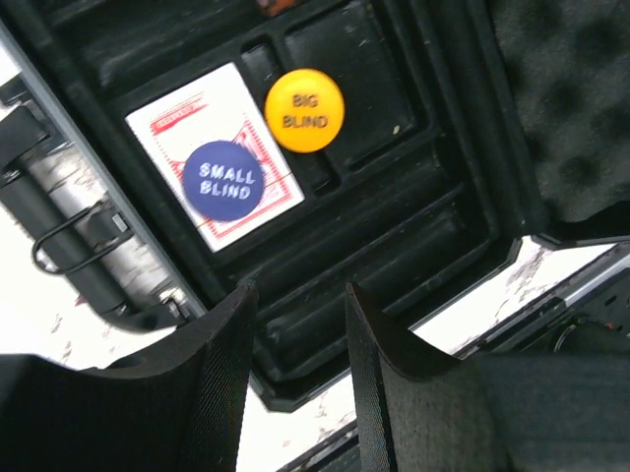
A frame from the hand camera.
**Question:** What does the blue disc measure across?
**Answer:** 4.6 centimetres

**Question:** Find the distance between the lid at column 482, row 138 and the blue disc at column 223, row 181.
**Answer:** 16.7 centimetres

